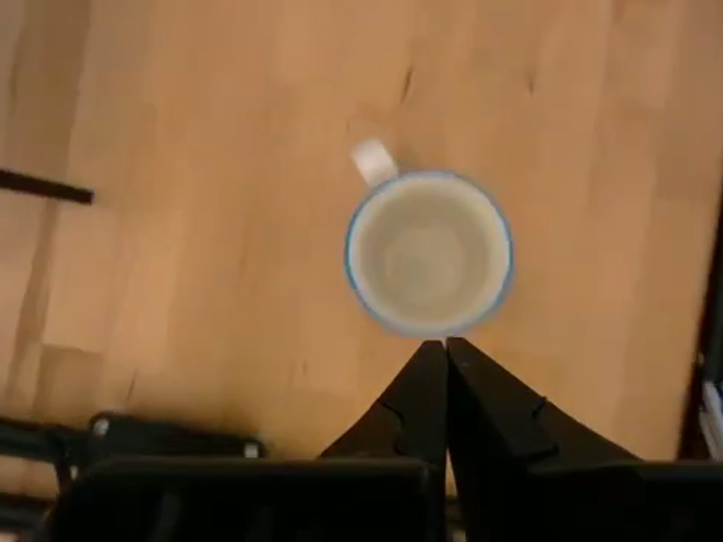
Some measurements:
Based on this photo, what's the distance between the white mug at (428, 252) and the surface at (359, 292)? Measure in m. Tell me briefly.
Roughly 0.045m.

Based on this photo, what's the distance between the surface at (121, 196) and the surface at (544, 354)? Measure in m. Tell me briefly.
Roughly 0.340m.

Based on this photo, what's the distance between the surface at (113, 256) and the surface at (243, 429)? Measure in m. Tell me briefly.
Roughly 0.163m.

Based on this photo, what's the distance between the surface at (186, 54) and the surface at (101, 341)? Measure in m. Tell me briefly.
Roughly 0.224m.

